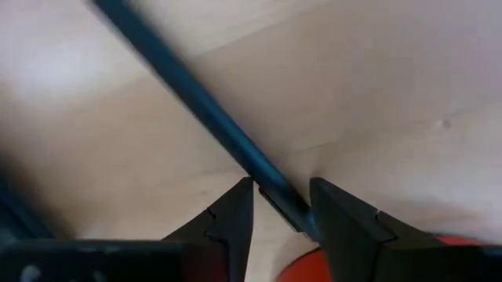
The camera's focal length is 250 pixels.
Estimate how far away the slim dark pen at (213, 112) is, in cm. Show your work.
Real size: about 1.0 cm
Opposite edges: (201, 123), (220, 106)
Size in pixels = sqrt((220 - 201)^2 + (123 - 106)^2) = 25 px
Depth = focal length * real size / size in pixels = 250 * 1.0 / 25 = 10.0 cm
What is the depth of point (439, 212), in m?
0.098
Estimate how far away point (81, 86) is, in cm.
10.0
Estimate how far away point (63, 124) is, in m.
0.111
